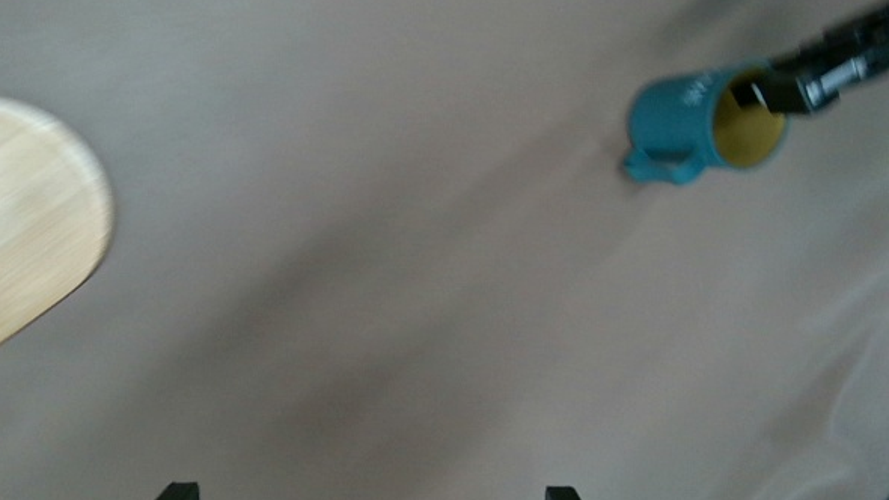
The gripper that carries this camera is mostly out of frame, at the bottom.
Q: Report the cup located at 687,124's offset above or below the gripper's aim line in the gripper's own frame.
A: up 0.154 metres
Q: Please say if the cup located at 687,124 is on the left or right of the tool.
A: right
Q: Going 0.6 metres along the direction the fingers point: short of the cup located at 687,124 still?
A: no
